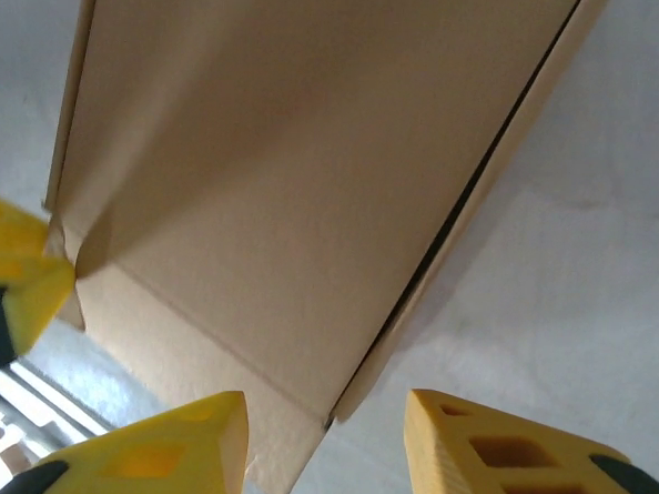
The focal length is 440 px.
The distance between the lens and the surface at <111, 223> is 0.168 m.
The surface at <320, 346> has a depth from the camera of 0.142 m.
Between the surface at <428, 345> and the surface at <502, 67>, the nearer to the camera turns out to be the surface at <502, 67>.
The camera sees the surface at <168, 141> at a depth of 0.151 m.
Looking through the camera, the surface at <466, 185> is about 0.117 m away.
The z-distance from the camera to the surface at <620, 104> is 0.143 m.
